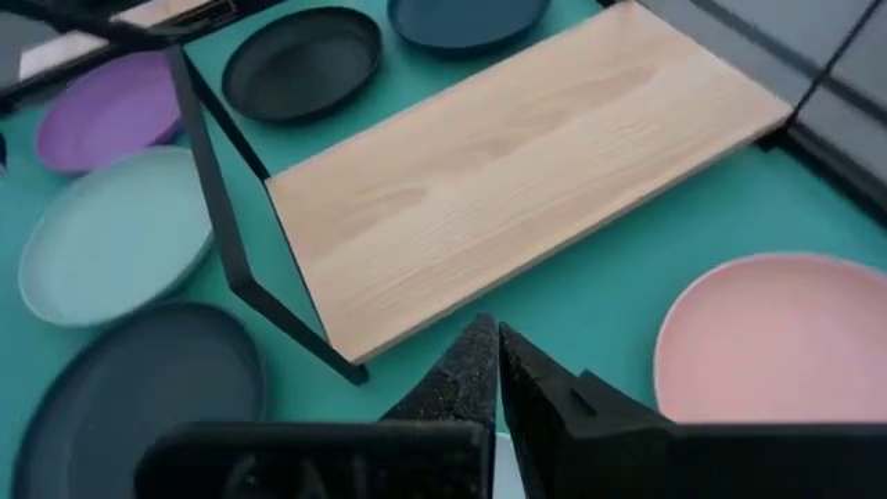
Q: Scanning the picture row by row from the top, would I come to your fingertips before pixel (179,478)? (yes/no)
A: Yes
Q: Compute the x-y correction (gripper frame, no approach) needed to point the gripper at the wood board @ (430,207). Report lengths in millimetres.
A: Left by 23 millimetres, down by 39 millimetres
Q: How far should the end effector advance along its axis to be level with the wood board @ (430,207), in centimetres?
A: 26.0 centimetres
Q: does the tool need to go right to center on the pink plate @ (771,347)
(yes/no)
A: Yes
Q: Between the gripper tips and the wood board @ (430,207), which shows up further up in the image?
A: The wood board @ (430,207)
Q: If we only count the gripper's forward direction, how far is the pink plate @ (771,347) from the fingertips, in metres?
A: 0.168 metres
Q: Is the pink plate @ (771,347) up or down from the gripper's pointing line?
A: Down
